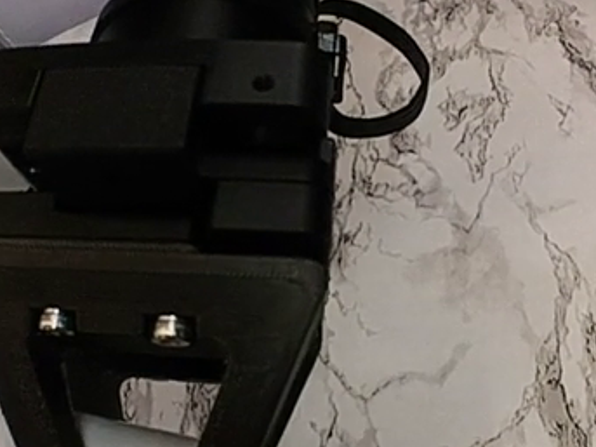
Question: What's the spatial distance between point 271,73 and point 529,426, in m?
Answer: 0.205

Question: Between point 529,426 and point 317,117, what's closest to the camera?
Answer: point 317,117

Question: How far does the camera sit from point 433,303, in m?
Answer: 0.278

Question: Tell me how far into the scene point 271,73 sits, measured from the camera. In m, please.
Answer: 0.085

